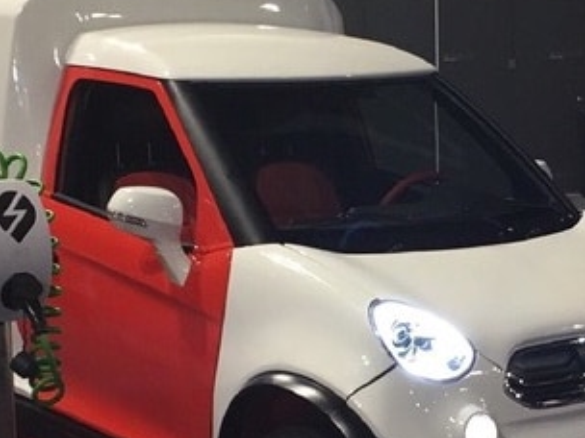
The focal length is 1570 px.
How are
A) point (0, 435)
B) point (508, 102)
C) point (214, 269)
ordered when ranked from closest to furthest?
1. point (0, 435)
2. point (214, 269)
3. point (508, 102)

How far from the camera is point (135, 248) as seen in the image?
4529mm

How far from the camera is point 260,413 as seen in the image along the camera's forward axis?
432 centimetres

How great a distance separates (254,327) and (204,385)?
29 centimetres

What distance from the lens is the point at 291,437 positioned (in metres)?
4.11

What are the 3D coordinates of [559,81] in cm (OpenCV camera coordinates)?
(241, -124, 1414)

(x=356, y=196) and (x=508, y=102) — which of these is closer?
(x=356, y=196)

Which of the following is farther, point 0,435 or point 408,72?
point 408,72

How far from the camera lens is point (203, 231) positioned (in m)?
4.41

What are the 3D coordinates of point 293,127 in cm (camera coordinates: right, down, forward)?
(0, -28, 487)

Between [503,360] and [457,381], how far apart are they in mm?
148

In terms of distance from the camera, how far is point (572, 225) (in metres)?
4.67

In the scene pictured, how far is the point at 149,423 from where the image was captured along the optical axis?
4621 millimetres

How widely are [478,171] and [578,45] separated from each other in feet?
30.8

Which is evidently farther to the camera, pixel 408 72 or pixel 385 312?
pixel 408 72

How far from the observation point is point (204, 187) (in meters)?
4.43

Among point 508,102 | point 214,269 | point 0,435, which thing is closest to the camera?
point 0,435

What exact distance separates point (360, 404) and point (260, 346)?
0.39 meters

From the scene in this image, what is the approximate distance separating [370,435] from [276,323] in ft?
1.43

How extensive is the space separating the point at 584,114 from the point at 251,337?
1028 centimetres

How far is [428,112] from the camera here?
16.7 ft

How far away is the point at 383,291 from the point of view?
4059 millimetres

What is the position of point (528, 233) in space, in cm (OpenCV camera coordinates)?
(69, 4, 454)
